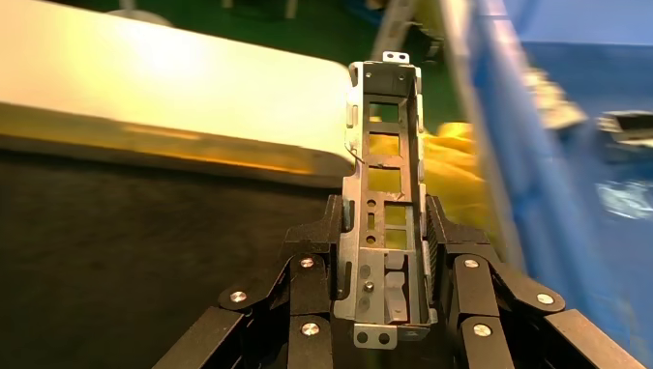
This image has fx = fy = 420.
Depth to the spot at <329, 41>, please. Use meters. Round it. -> 2.22 m
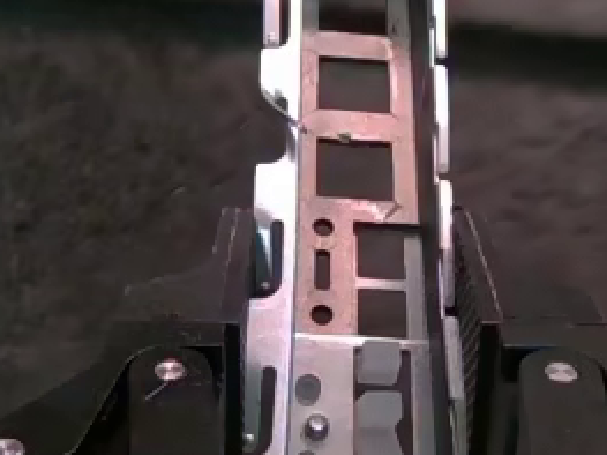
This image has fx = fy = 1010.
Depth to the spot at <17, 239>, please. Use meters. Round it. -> 0.25 m
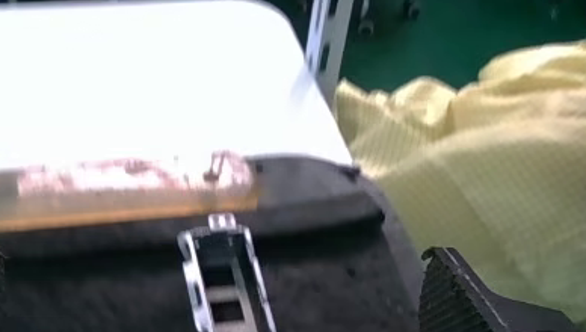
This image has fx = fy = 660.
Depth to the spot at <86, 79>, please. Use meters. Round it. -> 0.48 m
